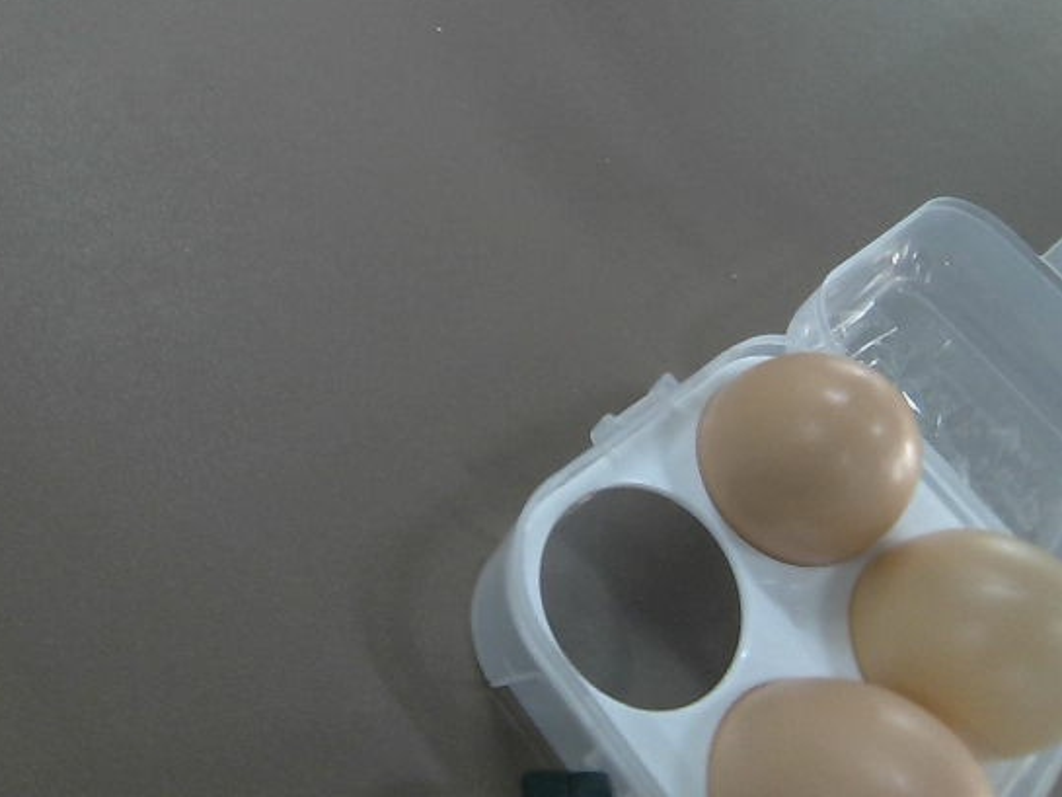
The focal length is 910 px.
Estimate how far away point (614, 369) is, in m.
0.23
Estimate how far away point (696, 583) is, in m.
0.21
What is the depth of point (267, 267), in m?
0.22
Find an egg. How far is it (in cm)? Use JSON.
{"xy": [807, 441], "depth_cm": 16.7}
